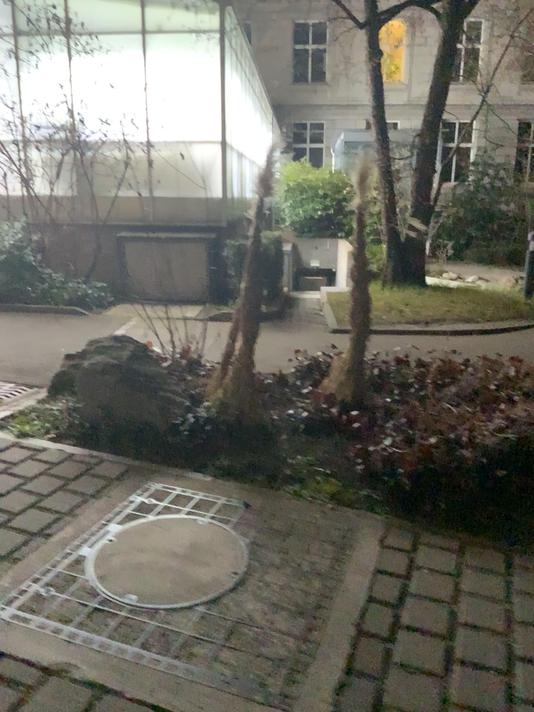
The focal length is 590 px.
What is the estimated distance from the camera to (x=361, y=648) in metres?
2.06

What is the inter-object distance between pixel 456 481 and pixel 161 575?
1607 mm

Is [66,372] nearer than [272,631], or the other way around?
[272,631]

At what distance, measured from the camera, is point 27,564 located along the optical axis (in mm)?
2412

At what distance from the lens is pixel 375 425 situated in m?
3.54

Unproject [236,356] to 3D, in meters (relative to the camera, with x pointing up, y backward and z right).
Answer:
(-0.05, -3.70, -0.18)

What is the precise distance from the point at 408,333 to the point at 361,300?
97 centimetres

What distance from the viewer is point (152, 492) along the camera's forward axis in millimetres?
3066

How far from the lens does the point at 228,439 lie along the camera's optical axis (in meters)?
3.68

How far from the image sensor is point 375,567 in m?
2.52

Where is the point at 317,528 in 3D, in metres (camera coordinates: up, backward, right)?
(-0.85, -2.81, 0.24)

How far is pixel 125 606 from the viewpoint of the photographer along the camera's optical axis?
2.20 meters

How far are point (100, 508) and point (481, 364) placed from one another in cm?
305

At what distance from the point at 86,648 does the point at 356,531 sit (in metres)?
1.31

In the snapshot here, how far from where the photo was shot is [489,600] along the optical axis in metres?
2.36

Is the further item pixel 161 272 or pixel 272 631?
pixel 161 272

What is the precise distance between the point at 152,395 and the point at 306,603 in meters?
1.86

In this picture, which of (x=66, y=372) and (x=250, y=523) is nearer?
(x=250, y=523)

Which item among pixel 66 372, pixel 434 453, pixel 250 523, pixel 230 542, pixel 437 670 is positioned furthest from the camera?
pixel 66 372

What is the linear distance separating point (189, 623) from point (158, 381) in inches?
76.2

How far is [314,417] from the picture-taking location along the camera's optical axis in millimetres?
4020

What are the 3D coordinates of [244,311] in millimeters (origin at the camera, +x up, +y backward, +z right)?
(224, -3621, -129)

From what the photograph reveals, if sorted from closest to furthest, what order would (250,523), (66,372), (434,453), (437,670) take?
(437,670), (250,523), (434,453), (66,372)
